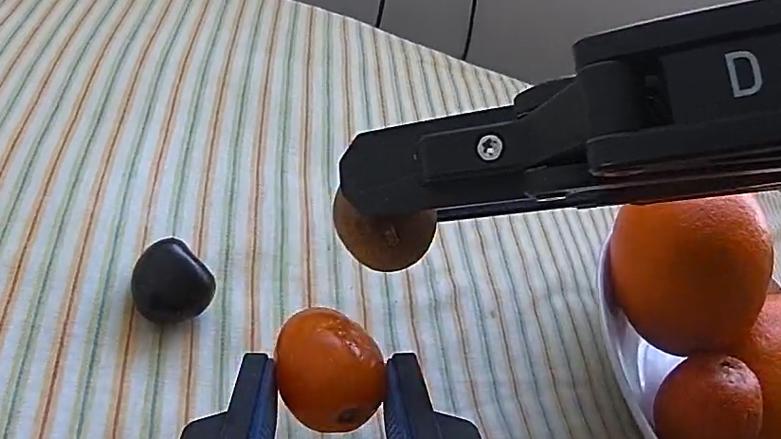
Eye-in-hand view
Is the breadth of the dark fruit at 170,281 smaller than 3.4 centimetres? Yes
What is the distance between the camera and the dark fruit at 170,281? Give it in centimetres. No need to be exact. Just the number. 16
